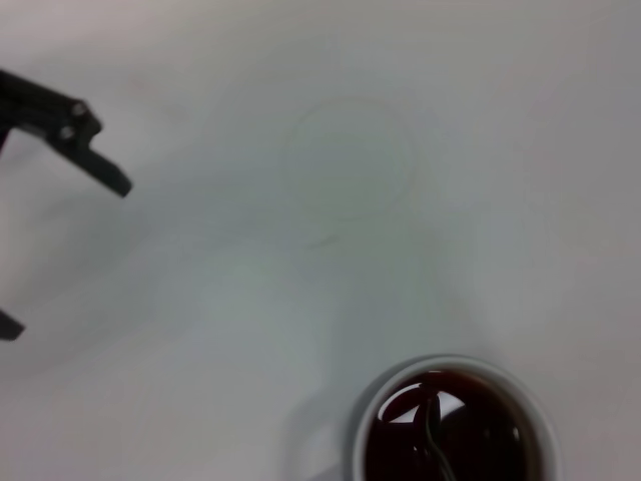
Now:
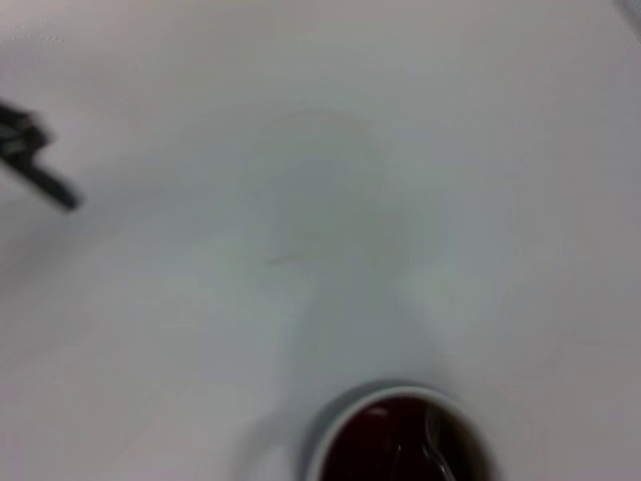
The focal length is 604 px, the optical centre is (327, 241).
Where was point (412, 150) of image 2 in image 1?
[448, 133]
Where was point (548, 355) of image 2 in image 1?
[595, 334]
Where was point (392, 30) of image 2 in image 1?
[425, 15]
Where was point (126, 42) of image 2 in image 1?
[167, 42]
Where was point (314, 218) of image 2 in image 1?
[351, 204]
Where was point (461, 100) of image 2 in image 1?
[497, 81]
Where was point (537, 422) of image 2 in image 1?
[585, 402]
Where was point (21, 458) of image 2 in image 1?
[74, 440]
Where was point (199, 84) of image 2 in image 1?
[237, 78]
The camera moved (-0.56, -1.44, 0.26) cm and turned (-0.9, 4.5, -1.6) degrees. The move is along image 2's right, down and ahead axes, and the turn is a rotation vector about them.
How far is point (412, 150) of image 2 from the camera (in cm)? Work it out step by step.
Same point in image 1: (448, 133)
Lens distortion: small
Without the rotation = (448, 133) rotated by (0.9, -4.5, 1.6) degrees = (403, 127)
Parallax in y = 127 - 150 = -23 px
Pixels from centre = 127 - 241 = -114 px
Depth = (focal length * move down - pixels from centre * move ahead) / parallax = (604 * (-1.44) - (-114) * 0.26) / (-23) = (-869.76 - (-29.64)) / (-23) = -840.12 / (-23) = 36.5 cm
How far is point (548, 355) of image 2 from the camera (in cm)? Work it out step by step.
Same point in image 1: (595, 334)
Lens distortion: small
Without the rotation = (595, 334) rotated by (0.9, -4.5, 1.6) degrees = (537, 328)
Parallax in y = 328 - 355 = -27 px
Pixels from centre = 328 - 241 = 87 px
Depth = (focal length * move down - pixels from centre * move ahead) / parallax = (604 * (-1.44) - 87 * 0.26) / (-27) = (-869.76 - 22.62) / (-27) = -892.38 / (-27) = 33.1 cm
